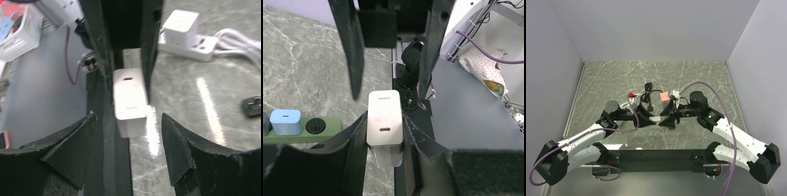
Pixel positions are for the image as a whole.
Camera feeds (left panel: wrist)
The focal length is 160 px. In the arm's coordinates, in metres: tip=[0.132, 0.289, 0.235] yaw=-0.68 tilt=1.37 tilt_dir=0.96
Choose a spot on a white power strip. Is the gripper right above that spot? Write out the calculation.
White power strip: at (203, 47)
Going straight down, the gripper lands at: (127, 117)
Error right in the picture ≈ 0.110 m
Error up in the picture ≈ 0.225 m
Picture right, in the arm's axes = (cos(yaw), sin(yaw)) = (cos(-0.68), sin(-0.68)) = (0.778, -0.629)
Picture up, in the arm's axes = (-sin(yaw), cos(yaw)) = (0.629, 0.778)
Move = error right × picture right + error up × picture up = 0.110 × (0.778, -0.629) + 0.225 × (0.629, 0.778) = (0.227, 0.106) m
Target = tip + move = (0.132, 0.289) + (0.227, 0.106) = (0.359, 0.395) m
Distance to move = √(0.227² + 0.106²) = 0.251 m
Lined up (within 0.02 m)? 0.251 ≥ 0.02, so no
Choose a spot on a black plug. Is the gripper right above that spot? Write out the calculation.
Black plug: at (250, 106)
Going straight down, the gripper lands at: (127, 117)
Error right in the picture ≈ 0.166 m
Error up in the picture ≈ 0.071 m
Picture right, in the arm's axes = (cos(yaw), sin(yaw)) = (cos(-0.68), sin(-0.68)) = (0.778, -0.629)
Picture up, in the arm's axes = (-sin(yaw), cos(yaw)) = (0.629, 0.778)
Move = error right × picture right + error up × picture up = 0.166 × (0.778, -0.629) + 0.071 × (0.629, 0.778) = (0.174, -0.049) m
Target = tip + move = (0.132, 0.289) + (0.174, -0.049) = (0.306, 0.240) m
Distance to move = √(0.174² + (-0.049)²) = 0.181 m
Lined up (within 0.02 m)? 0.181 ≥ 0.02, so no
